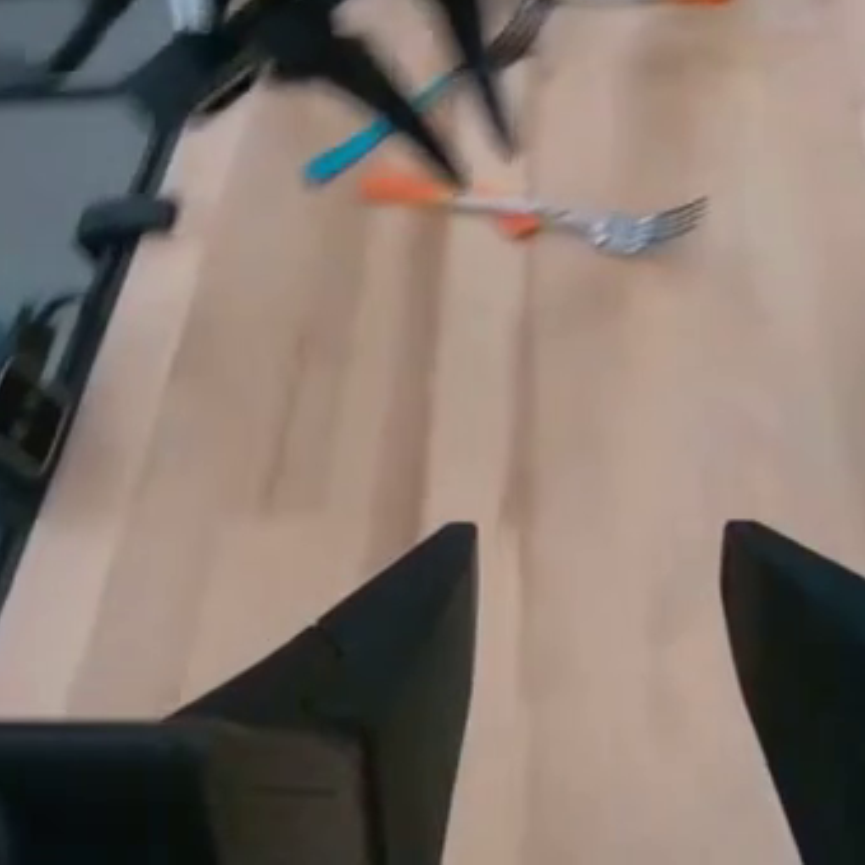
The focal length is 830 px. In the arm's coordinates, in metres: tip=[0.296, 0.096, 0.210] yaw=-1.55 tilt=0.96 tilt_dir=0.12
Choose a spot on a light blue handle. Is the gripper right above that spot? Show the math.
Light blue handle: pixel (347, 153)
Going straight down, the gripper lands at: (634, 813)
Offset right in the image: about -0.148 m
Offset up in the image: about 0.365 m
Image right, in the arm's axes = (cos(yaw), sin(yaw)) = (cos(-1.55), sin(-1.55)) = (0.021, -1.000)
Image up, in the arm's axes = (-sin(yaw), cos(yaw)) = (1.000, 0.021)
Move = offset right * image right + offset up * image up = -0.148 * (0.021, -1.000) + 0.365 * (1.000, 0.021) = (0.362, 0.156) m
Goal = tip + move = (0.296, 0.096) + (0.362, 0.156) = (0.658, 0.252) m
Distance to move = sqrt(0.362^2 + 0.156^2) = 0.394 m
Lined up (within 0.02 m)? 0.394 >= 0.02, so no
